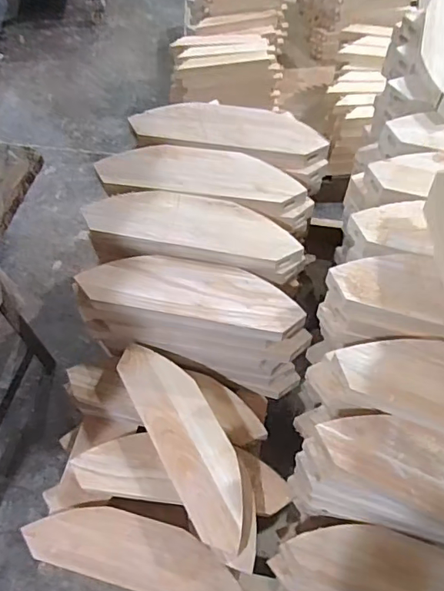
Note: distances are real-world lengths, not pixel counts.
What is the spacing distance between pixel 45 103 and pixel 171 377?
1.607 m

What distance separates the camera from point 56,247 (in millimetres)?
1570

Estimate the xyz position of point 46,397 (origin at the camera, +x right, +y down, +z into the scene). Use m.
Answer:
(-0.455, 0.266, 1.303)

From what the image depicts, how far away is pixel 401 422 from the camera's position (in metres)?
0.563

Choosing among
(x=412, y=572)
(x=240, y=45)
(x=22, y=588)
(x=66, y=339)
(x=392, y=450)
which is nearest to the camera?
(x=392, y=450)

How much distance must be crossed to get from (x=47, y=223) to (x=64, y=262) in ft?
0.473

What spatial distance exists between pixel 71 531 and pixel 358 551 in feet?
1.319

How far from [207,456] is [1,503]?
745mm

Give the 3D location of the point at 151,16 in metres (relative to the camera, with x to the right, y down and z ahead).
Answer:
(-0.305, -1.216, 2.243)

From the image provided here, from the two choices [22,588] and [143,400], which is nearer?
[143,400]

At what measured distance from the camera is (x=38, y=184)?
5.597 ft

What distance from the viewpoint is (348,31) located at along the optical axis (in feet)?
5.117

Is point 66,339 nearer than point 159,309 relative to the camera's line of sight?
No

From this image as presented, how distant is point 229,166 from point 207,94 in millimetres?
847

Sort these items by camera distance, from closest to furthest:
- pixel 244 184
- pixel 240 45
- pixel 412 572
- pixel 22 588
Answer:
pixel 412 572
pixel 244 184
pixel 22 588
pixel 240 45

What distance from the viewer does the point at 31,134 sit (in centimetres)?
187.8

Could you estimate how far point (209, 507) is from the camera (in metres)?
0.649

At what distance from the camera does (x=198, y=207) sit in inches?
29.93

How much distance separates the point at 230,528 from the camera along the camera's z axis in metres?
0.636

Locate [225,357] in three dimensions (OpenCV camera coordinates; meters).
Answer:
(0.006, 0.097, 0.783)

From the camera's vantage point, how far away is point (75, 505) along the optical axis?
2.448 ft

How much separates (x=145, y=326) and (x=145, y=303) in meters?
0.059

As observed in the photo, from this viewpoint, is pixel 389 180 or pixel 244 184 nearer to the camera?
pixel 389 180
